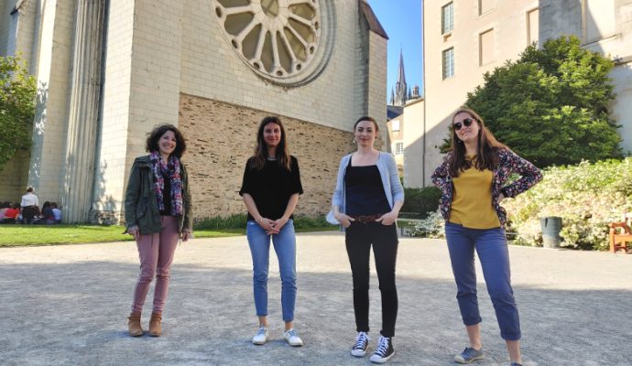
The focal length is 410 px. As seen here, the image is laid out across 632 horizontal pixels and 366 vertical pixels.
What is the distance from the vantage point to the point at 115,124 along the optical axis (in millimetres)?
13086

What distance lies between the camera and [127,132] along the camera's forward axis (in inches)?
499

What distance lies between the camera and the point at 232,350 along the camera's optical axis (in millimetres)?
2650

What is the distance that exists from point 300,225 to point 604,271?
37.3ft

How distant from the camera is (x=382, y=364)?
2.46 metres

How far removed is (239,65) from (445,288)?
13465 mm

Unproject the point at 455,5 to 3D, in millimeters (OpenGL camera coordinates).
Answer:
(9788, 12483, -28469)

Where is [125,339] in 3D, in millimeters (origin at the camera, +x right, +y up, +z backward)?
(-1340, -1103, -2852)

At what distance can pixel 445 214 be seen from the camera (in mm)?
2699

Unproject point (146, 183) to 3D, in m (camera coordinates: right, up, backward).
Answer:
(-1.29, 0.00, -3.10)

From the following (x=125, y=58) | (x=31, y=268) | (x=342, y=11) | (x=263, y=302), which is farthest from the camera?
(x=342, y=11)

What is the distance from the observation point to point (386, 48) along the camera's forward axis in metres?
21.1

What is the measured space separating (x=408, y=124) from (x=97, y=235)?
85.3ft

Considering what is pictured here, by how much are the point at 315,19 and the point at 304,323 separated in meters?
18.9

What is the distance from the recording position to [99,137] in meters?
13.7

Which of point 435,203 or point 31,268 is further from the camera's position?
point 435,203

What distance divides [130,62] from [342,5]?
11.6 metres

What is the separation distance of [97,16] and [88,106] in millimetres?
3214

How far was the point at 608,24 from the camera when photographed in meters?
19.2

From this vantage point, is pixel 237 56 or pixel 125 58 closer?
pixel 125 58

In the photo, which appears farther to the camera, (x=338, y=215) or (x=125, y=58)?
(x=125, y=58)

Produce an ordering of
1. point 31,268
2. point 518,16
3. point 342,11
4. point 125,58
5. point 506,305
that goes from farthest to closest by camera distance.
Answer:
point 518,16 > point 342,11 > point 125,58 > point 31,268 > point 506,305

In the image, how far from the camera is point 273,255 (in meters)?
7.66
